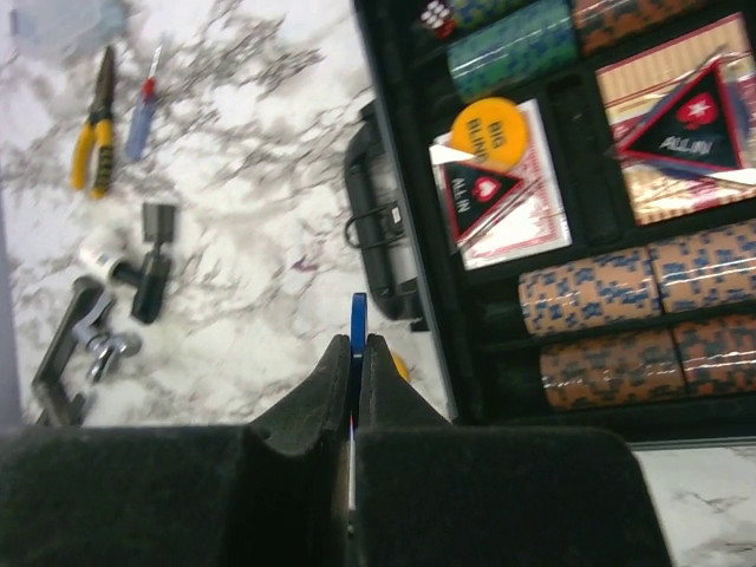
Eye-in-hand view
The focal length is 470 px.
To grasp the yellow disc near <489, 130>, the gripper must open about 46 mm.
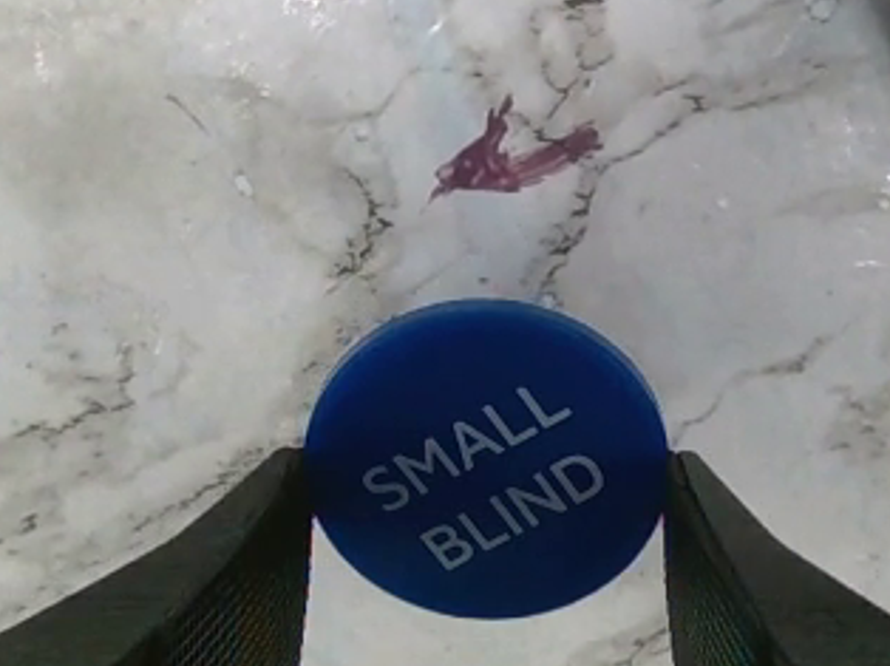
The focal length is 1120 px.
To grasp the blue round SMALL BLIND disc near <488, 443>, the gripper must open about 47 mm.
